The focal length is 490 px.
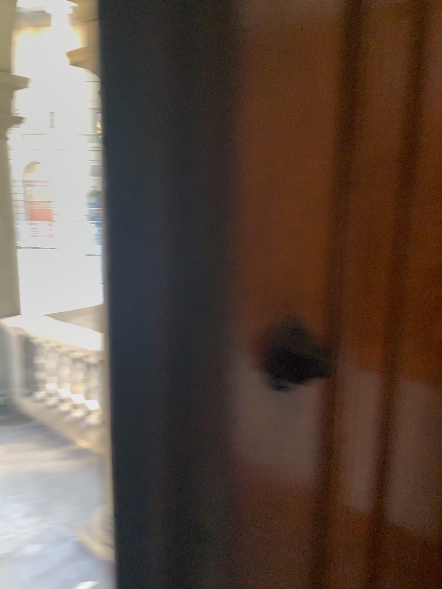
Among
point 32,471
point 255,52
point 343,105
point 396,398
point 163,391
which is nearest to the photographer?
point 255,52

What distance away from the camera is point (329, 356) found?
438 mm

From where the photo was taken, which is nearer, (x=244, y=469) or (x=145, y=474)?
(x=145, y=474)

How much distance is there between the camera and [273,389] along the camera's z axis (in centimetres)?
38

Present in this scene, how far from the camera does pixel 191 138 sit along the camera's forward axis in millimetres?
318

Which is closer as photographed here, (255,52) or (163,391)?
(255,52)

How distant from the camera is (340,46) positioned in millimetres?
398

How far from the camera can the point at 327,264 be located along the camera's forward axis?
0.43 meters

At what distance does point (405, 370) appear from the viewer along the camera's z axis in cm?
71

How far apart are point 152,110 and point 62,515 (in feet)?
12.7

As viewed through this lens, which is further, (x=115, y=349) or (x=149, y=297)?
(x=115, y=349)

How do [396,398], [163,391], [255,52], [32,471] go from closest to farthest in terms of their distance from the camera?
[255,52] → [163,391] → [396,398] → [32,471]

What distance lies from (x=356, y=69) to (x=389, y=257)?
0.24 metres

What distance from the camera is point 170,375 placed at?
1.14 ft

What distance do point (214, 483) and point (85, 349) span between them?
467 centimetres

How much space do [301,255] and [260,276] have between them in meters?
0.06

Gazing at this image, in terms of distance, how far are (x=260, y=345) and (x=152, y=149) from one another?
159 millimetres

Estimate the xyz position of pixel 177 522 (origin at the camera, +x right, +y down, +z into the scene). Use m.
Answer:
(-0.03, 0.18, 0.38)

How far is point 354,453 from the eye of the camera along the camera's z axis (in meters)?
0.60

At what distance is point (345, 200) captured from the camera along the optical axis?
43 cm

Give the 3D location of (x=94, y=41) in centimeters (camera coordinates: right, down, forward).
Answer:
(-8, -15, 30)

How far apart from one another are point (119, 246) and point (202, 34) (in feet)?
0.47

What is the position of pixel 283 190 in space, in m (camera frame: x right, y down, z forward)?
(0.05, -0.07, 0.37)
